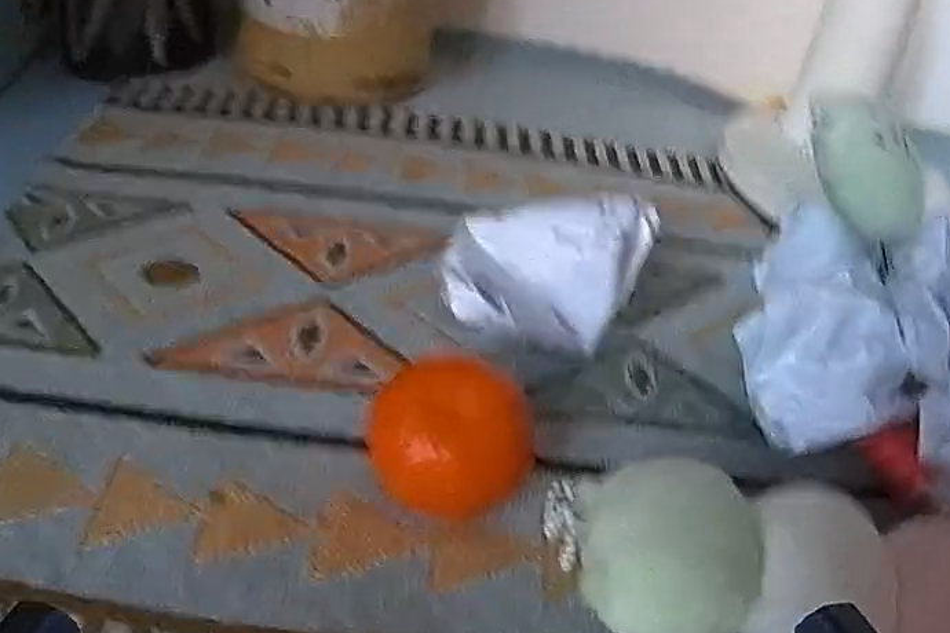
Express, in the camera's frame, the shift needed to bring the pale green plush located at x=667, y=558 to the location of the orange ball located at x=449, y=432: left/right, up/down, forward/back. -> left by 44 millimetres, then up by 25 millimetres, then forward by 20 millimetres
is the orange ball less than 20 millimetres across
Return a boolean. -> false
